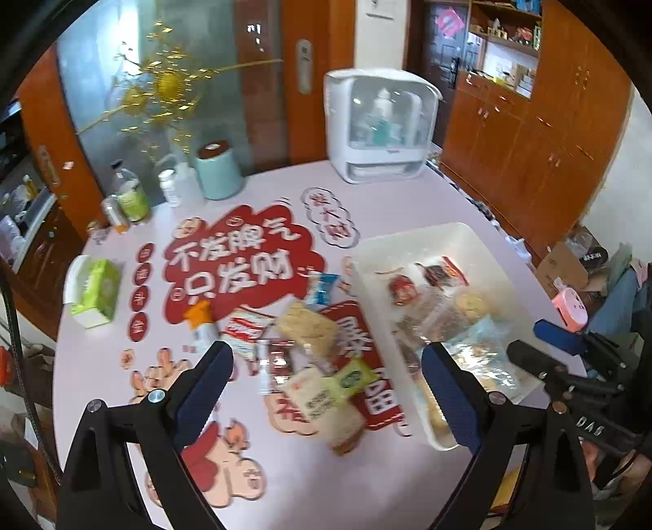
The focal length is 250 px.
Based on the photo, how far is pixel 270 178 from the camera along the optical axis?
651mm

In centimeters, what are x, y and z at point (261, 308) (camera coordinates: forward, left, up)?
(40.7, 10.5, -5.4)

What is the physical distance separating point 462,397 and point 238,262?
1.496ft

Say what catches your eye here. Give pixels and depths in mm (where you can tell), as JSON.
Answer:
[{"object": "green tissue box", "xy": [97, 294]}, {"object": "red-white packet", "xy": [244, 326], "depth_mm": 370}, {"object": "teal canister", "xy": [218, 171], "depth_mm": 531}, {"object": "white lidded cabinet", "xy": [378, 131], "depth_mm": 533}, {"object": "beige bread packet", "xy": [326, 407], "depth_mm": 299}, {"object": "cracker packet", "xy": [309, 326], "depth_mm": 359}]

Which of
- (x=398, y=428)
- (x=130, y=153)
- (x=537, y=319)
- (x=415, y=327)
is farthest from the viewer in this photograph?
(x=130, y=153)

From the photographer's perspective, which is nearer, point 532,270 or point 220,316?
point 220,316

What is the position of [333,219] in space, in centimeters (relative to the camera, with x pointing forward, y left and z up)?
(54.2, -2.1, 12.5)

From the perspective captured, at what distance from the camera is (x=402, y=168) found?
61.4 centimetres

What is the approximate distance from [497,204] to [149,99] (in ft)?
7.231

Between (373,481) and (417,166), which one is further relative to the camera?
(417,166)

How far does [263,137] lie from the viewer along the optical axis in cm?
63.3

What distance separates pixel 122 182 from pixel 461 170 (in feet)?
7.689

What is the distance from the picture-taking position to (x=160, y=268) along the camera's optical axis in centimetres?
45.9

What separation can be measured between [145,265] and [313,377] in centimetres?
44.6

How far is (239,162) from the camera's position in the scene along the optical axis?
67.1cm

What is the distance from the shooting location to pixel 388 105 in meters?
0.494

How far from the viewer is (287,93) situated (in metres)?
0.534

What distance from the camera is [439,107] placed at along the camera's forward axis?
2202 millimetres
